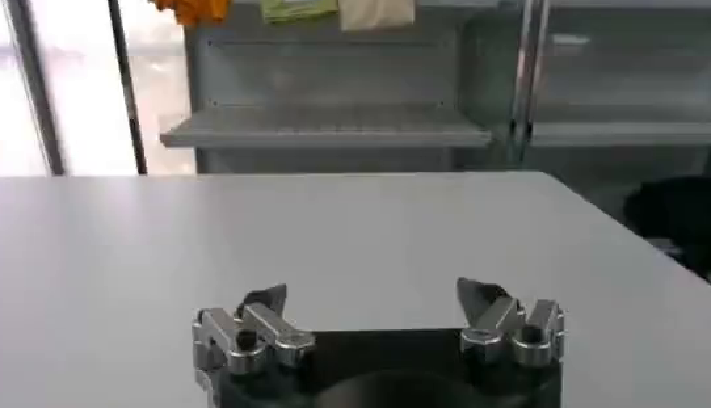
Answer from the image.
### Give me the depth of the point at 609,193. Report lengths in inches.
64

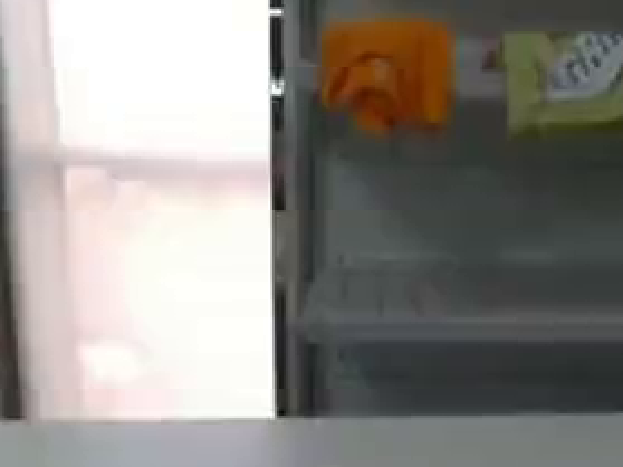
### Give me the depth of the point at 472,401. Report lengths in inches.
58

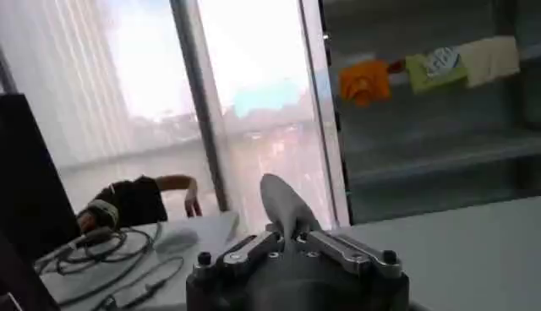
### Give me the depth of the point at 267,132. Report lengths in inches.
69

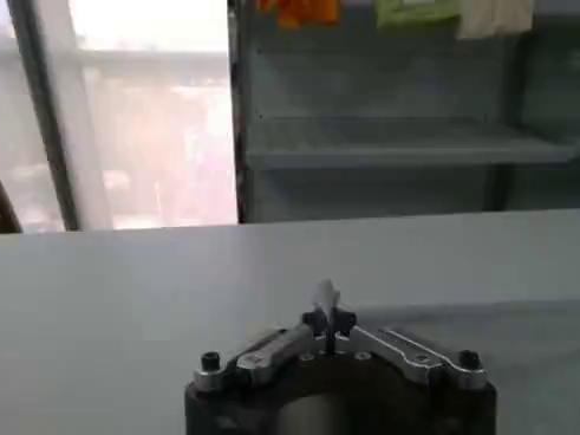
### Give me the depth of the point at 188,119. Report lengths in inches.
59

